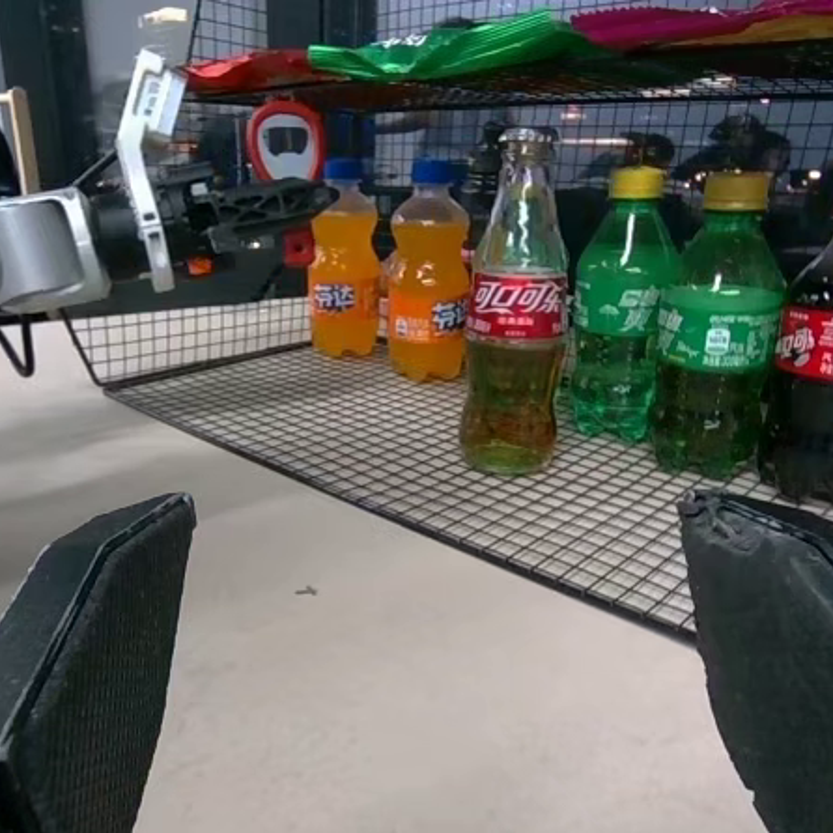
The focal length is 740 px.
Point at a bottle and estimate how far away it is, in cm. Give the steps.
Location: (518, 284)
Edge pixels: (506, 474), (529, 129)
Size in the image = √((529 − 506)² + (474 − 129)²) = 346 px
Actual size ≈ 17.7 cm
Distance from the camera = focal length × actual size ÷ size in the image = 740 × 17.7 ÷ 346 = 37.9 cm
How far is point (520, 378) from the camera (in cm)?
38.7
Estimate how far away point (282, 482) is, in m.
0.396
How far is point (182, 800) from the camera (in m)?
0.204
